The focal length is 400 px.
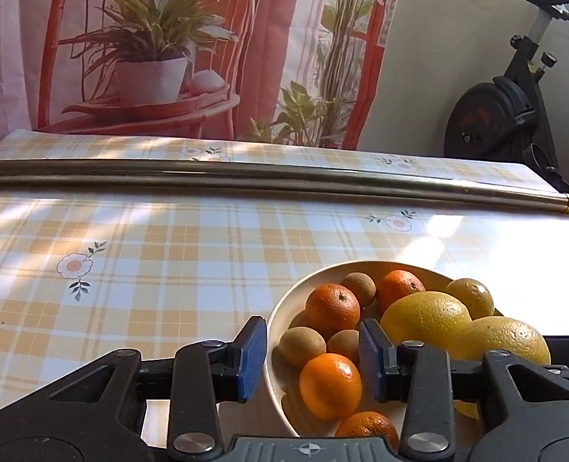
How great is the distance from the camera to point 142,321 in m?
0.257

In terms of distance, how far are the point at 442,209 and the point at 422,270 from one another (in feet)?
0.576

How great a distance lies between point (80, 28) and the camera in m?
0.494

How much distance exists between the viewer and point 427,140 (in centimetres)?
159.4

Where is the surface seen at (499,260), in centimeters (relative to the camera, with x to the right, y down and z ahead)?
(22.9, 3.1, 38.0)

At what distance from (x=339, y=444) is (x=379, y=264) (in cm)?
25.2

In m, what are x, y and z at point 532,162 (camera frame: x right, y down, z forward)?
(0.612, -0.172, 0.837)

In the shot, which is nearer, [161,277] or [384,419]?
[384,419]

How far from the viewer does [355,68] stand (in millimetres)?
985

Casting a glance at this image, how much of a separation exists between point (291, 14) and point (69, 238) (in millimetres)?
679

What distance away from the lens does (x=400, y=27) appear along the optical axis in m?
1.312

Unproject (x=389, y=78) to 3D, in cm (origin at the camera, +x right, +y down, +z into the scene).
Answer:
(40.0, -59.7, 142.5)

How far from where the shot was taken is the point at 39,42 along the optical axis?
461mm

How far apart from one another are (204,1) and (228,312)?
0.582 metres

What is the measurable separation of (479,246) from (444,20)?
4.295 feet

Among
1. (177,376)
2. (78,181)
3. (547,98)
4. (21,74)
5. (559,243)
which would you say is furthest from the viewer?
(547,98)

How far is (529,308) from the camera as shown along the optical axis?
1.053ft

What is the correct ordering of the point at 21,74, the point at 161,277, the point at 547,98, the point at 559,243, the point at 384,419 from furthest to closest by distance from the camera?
the point at 547,98, the point at 21,74, the point at 559,243, the point at 161,277, the point at 384,419

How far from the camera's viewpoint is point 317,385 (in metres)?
0.203

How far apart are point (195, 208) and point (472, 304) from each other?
10.32 inches

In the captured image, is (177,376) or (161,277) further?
(161,277)

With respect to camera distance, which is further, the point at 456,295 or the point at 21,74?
the point at 21,74

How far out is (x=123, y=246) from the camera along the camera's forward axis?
316mm
